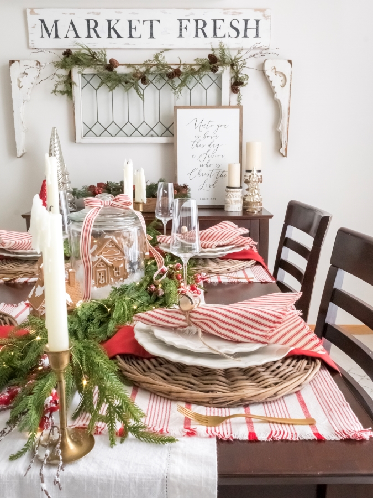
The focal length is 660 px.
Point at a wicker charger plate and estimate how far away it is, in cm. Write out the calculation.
Position in the image: (219, 379)
Edge pixels: (123, 373), (310, 379)
Span in pixels = sqrt((310 - 123)**2 + (379 - 373)**2) = 187 px
Actual span ~ 31.6 cm
Depth = focal length * actual span / span in pixels = 660 * 31.6 / 187 = 111.5 cm
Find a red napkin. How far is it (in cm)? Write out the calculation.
Position in the image: (134, 348)
Edge pixels: (101, 343), (335, 363)
Span in pixels = sqrt((335 - 101)**2 + (363 - 343)**2) = 235 px
Actual span ~ 42.8 cm
Depth = focal length * actual span / span in pixels = 660 * 42.8 / 235 = 120.2 cm
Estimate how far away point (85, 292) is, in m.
1.420
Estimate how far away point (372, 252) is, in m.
1.468
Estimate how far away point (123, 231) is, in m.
1.464
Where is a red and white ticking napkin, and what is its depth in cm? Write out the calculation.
Position in the image: (230, 317)
Edge pixels: (138, 321), (289, 309)
Span in pixels = sqrt((289 - 138)**2 + (321 - 309)**2) = 151 px
Actual span ~ 27.2 cm
Depth = focal length * actual span / span in pixels = 660 * 27.2 / 151 = 118.9 cm
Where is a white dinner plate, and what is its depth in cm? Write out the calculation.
Position in the image: (206, 358)
Edge pixels: (138, 342), (283, 357)
Span in pixels = sqrt((283 - 138)**2 + (357 - 342)**2) = 146 px
Actual span ~ 25.3 cm
Depth = focal length * actual span / span in pixels = 660 * 25.3 / 146 = 114.4 cm
